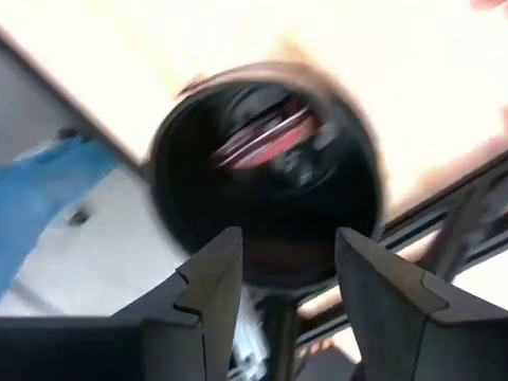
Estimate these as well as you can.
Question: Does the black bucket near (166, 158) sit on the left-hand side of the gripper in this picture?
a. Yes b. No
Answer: a

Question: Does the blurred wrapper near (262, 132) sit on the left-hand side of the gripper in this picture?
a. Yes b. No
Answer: a

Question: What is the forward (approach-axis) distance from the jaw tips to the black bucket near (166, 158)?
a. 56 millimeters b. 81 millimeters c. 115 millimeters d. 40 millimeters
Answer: c

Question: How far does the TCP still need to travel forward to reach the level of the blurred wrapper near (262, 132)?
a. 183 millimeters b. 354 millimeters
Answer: a

